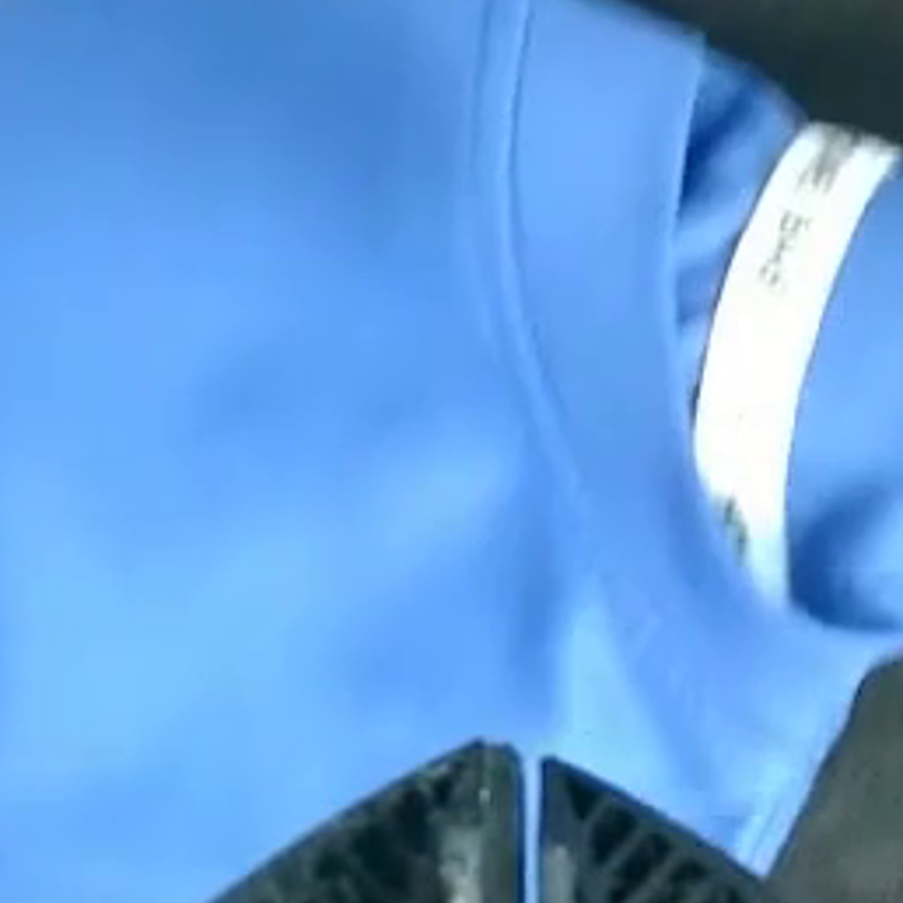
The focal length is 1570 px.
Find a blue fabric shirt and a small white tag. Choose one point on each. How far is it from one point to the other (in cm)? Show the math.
Blue fabric shirt: at (89, 285), depth ≈ 18.8 cm
Small white tag: at (831, 173), depth ≈ 18.2 cm
Difference in the image plane ≈ 8.8 cm
Depth difference = 18.8 - 18.2 = 0.6 cm
Distance = √(difference in the image plane² + depth difference²) = √(8.8² + 0.6²) = 8.8 cm
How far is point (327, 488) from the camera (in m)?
0.194
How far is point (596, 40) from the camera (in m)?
0.180
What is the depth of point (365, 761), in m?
0.199
